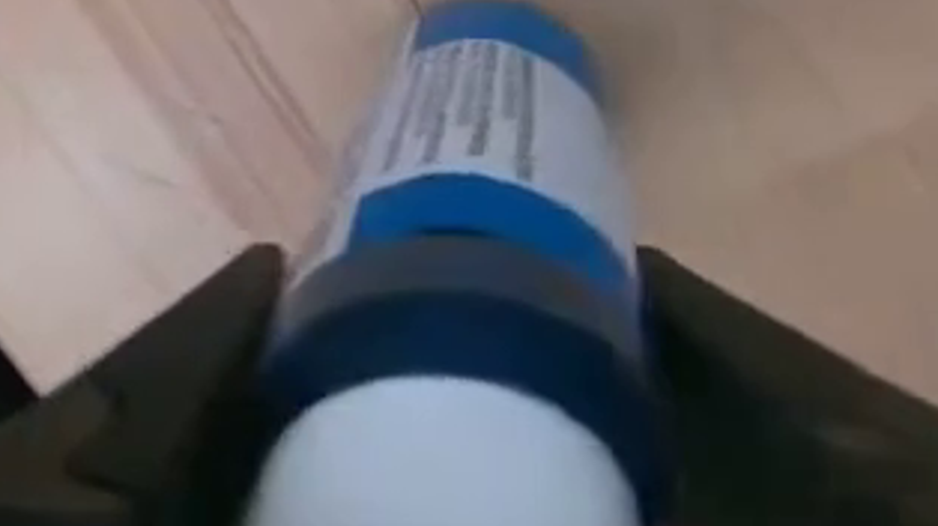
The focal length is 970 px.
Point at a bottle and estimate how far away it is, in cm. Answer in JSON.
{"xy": [455, 509], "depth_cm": 5.2}
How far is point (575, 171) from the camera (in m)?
0.084
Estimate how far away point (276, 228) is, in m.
0.166
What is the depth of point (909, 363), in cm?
13.7
